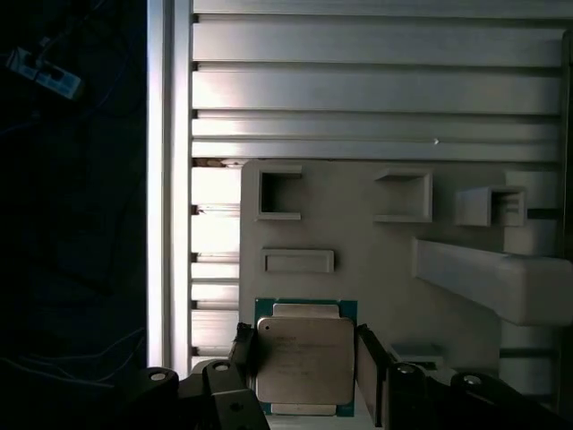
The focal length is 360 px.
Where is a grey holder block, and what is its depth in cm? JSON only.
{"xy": [408, 185], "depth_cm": 28.4}
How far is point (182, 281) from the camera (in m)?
0.297
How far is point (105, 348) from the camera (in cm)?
112.9
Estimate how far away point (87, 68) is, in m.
1.104
